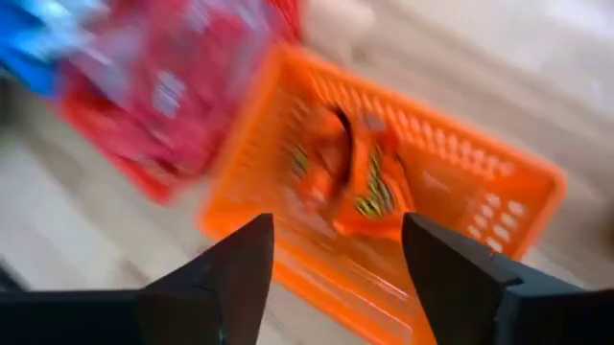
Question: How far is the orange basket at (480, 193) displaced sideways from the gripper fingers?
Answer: 8.6 centimetres to the right

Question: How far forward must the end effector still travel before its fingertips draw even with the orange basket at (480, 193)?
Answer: 6.9 centimetres

